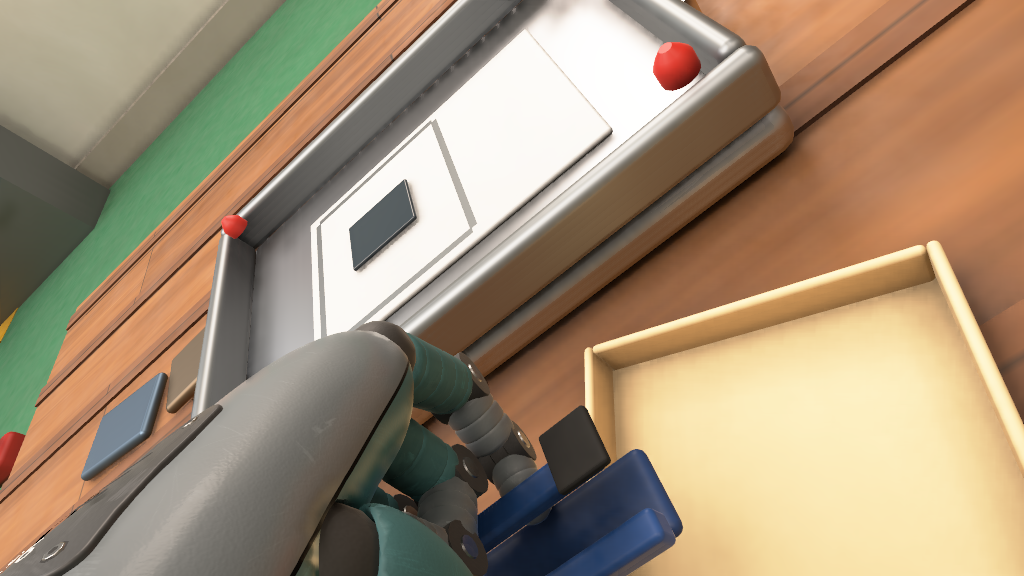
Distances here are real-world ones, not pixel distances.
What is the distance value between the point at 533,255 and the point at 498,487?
11.5 cm

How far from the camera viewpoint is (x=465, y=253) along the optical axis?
0.34 metres

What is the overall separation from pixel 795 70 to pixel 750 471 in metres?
0.20

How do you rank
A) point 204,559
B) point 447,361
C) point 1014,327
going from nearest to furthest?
point 204,559 < point 447,361 < point 1014,327

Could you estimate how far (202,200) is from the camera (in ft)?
2.71

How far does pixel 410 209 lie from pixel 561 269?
14.5 centimetres

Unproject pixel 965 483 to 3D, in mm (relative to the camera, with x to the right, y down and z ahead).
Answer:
(127, 55, 174)

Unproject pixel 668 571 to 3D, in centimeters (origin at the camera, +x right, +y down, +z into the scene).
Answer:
(5.3, 9.6, 21.1)

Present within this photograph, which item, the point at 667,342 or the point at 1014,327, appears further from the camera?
the point at 667,342

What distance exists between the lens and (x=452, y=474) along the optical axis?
169mm

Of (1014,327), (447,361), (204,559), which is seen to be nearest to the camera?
(204,559)

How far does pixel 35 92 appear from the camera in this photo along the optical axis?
2100 millimetres

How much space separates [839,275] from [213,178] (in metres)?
0.82

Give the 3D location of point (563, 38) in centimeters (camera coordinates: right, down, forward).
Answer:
(3.3, -16.0, 39.8)

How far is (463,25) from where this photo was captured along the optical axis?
0.46 meters

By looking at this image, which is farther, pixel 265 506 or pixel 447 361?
pixel 447 361

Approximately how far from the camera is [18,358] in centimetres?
177.9

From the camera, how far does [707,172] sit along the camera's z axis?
269mm

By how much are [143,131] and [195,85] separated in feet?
0.86

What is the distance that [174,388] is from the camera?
1.757 ft

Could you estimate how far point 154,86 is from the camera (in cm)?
213.7

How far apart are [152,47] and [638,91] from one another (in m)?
2.31
